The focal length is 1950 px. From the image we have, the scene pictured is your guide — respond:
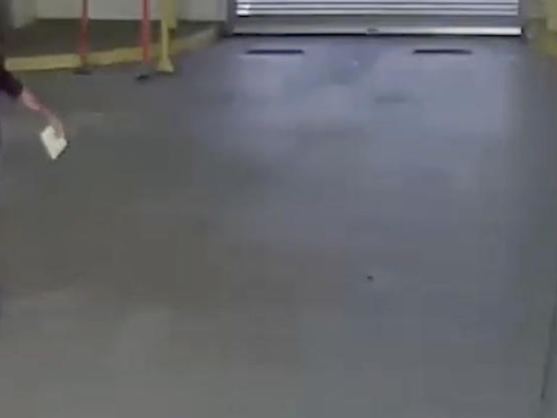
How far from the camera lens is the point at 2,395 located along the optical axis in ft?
28.5

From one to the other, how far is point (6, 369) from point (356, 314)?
1929 mm

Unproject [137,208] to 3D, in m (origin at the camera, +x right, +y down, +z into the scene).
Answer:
(-0.92, 0.00, 12.69)

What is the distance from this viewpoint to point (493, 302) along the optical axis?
10277mm

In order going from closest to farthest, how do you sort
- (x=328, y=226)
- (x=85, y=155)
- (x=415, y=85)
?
(x=328, y=226) < (x=85, y=155) < (x=415, y=85)

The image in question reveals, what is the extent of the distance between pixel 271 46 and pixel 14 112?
180 inches

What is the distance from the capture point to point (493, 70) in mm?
18850

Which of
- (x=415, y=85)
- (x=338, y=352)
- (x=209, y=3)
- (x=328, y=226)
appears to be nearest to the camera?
(x=338, y=352)

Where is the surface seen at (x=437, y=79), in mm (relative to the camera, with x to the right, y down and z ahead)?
(1481, -1211, 18291)

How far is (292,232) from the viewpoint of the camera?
11.9m

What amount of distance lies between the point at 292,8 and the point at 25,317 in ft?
39.8

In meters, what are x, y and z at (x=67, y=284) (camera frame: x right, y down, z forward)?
(-1.16, 0.41, 10.72)

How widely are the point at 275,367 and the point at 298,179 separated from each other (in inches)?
178

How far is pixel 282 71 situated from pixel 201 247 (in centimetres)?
763

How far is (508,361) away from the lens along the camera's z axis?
362 inches

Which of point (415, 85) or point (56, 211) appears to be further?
point (415, 85)

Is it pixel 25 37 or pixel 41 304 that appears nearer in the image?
pixel 41 304

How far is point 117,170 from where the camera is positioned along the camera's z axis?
46.0ft

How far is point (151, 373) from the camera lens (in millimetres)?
8998

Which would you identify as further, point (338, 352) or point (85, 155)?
point (85, 155)

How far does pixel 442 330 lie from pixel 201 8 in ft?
40.2

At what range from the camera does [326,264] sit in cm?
1112

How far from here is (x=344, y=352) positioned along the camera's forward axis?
936 centimetres
